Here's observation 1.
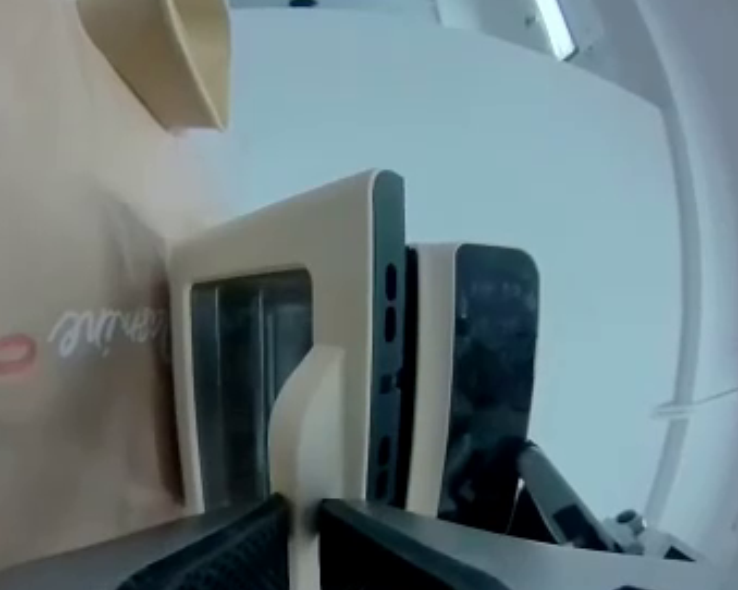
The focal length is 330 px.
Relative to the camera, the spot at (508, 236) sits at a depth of 0.76 meters.
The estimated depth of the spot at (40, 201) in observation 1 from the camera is 0.08 meters.
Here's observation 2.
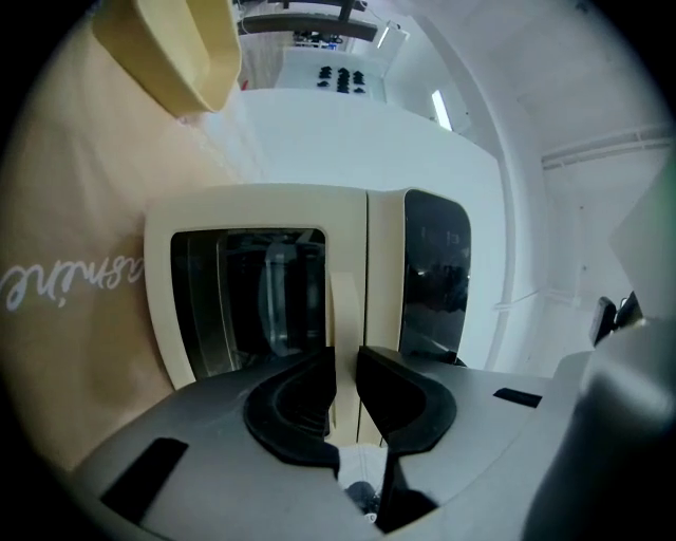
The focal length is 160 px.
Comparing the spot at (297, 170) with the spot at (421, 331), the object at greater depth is the spot at (297, 170).
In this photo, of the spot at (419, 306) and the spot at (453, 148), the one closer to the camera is the spot at (419, 306).
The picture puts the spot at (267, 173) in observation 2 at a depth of 0.42 meters.
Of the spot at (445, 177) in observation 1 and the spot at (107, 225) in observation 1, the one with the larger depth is the spot at (445, 177) in observation 1.
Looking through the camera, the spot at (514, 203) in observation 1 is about 0.77 meters away.
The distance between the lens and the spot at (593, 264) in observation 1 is 0.82 meters.
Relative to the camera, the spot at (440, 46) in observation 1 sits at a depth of 0.74 meters.
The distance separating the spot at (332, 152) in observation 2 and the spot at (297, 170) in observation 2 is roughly 0.15 meters.
